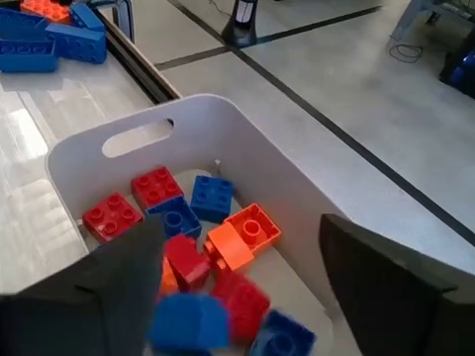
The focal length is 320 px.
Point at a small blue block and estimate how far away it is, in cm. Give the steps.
Position in the image: (212, 197)
Edges: (207, 221), (216, 178)
Apparent span = sqrt((216 - 207)**2 + (221 - 178)**2) = 44 px
True span ~ 3.6 cm
Distance from the camera = focal length * true span / apparent span = 320 * 3.6 / 44 = 26.2 cm
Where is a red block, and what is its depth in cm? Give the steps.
Position in the image: (190, 262)
Edges: (177, 234), (200, 288)
Apparent span = sqrt((200 - 177)**2 + (288 - 234)**2) = 59 px
True span ~ 3.8 cm
Distance from the camera = focal length * true span / apparent span = 320 * 3.8 / 59 = 20.6 cm
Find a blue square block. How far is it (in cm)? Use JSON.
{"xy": [16, 55], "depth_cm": 34.4}
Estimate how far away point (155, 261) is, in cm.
9.4
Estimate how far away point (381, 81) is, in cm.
204.6
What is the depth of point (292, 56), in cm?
210.2
